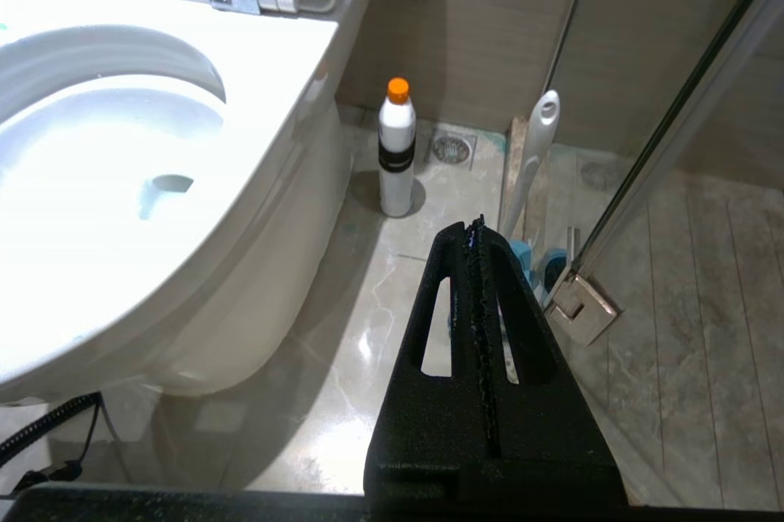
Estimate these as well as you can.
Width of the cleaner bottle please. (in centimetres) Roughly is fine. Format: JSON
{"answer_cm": 6}
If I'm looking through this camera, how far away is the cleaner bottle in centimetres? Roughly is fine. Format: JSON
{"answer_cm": 76}
